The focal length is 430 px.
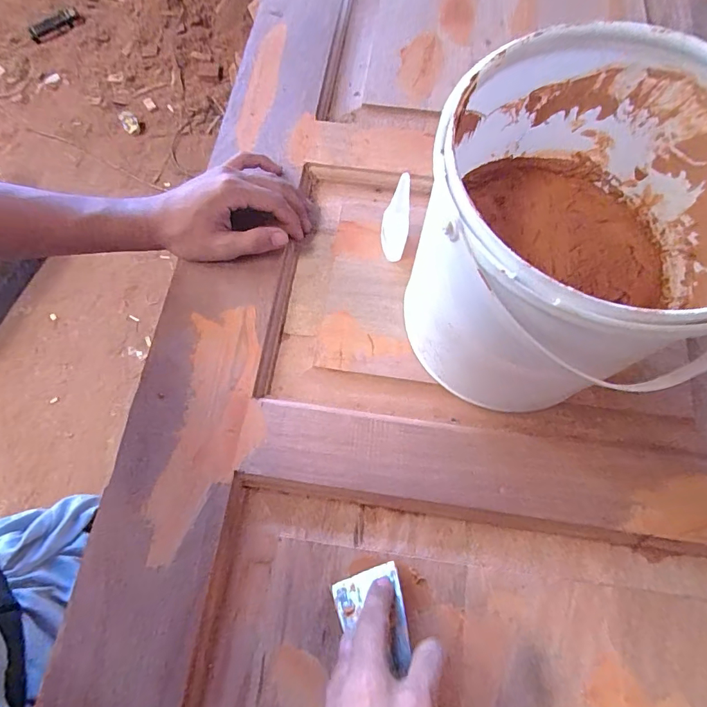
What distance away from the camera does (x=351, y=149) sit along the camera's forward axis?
44.3cm

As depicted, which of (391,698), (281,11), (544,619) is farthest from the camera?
(281,11)

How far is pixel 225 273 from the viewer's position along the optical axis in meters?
0.395

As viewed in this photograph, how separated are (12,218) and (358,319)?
0.921 feet

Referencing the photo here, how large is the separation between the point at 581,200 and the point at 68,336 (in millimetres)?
1725

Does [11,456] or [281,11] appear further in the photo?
[11,456]

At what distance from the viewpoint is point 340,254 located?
0.405 meters

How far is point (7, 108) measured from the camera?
198.9 centimetres

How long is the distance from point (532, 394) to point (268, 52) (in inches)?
18.87

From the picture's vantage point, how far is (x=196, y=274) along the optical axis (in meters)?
0.394

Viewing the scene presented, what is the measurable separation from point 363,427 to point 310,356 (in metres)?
0.080

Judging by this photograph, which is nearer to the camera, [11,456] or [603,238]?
[603,238]

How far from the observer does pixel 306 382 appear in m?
0.370

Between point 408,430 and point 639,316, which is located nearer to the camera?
point 639,316

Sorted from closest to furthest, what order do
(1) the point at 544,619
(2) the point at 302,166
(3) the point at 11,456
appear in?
(1) the point at 544,619 → (2) the point at 302,166 → (3) the point at 11,456

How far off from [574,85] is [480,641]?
373 millimetres

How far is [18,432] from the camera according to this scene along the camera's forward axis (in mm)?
1464

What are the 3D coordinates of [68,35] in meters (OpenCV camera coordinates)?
(-1.386, -1.548, 2.077)

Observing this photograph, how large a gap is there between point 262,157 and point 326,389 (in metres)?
0.236

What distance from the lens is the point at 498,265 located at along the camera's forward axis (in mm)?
190

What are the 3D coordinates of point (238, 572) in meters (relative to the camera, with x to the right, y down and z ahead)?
(-0.087, 0.164, 0.320)

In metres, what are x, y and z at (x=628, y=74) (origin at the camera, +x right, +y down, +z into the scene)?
(0.164, -0.166, 0.254)

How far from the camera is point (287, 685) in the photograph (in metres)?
0.294
